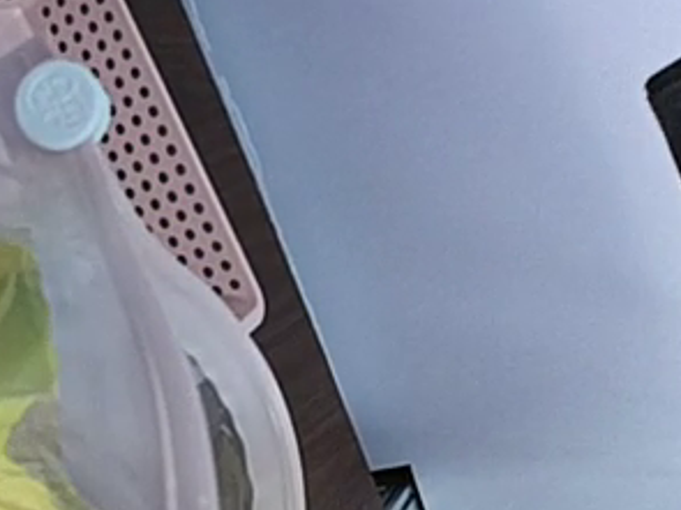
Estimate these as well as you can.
Operator: Quick one: depth of point column 303, row 204?
Robot: About 80.2 centimetres from the camera.
Operator: Find the real distance, not the image one, between point column 569, row 111 and point column 303, row 204.
Robot: Straight line: 28.5 centimetres.
Operator: the depth at point column 631, row 268?
Robot: Maybe 70.6 centimetres.
Operator: Point column 379, row 347 closer than 200 centimetres to the lens?
Robot: yes
Operator: how far point column 631, row 268 from point column 596, row 100
Robot: About 15.9 centimetres.
Operator: Between point column 642, row 132 and point column 259, row 261, how far is it?
Robot: The distance is about 37.3 centimetres.
Operator: Find out if point column 596, row 100 is farther than 40 centimetres from the camera
Robot: yes
Operator: Give me the range from the camera to point column 569, row 111.
Robot: The depth is 69.3 centimetres.
